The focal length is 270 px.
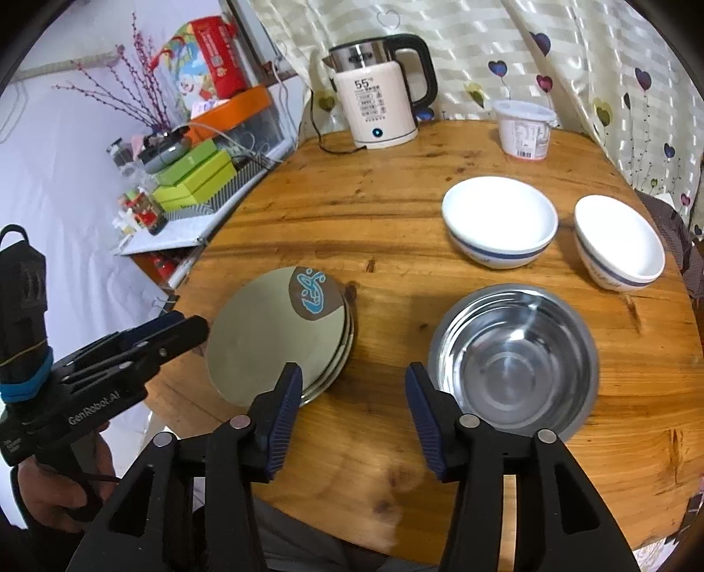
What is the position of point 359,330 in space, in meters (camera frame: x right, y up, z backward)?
(0.007, -0.029, -0.251)

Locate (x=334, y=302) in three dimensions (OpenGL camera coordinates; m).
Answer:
(-0.015, -0.003, -0.236)

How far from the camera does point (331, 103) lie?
62.4 centimetres

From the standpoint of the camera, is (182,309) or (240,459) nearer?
(240,459)

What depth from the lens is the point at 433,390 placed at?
0.093 m

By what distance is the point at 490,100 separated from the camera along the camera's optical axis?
0.465 metres

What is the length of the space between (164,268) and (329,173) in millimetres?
863

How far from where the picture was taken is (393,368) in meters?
0.219

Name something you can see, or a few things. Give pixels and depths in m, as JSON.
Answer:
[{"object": "steel bowl", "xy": [515, 357], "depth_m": 0.184}, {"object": "stacked beige plates", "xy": [277, 330], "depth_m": 0.261}, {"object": "table", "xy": [374, 220], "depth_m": 0.344}]

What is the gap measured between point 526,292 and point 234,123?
0.756 meters

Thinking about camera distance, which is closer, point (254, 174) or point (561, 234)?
point (561, 234)

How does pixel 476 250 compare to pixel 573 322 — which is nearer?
pixel 573 322

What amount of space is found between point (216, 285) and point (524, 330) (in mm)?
389

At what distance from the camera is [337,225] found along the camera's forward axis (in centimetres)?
36.1

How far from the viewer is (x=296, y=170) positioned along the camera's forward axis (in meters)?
0.538

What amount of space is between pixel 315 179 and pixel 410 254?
0.951 feet

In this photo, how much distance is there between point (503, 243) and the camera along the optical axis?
22.7cm

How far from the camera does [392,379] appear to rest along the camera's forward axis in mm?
214
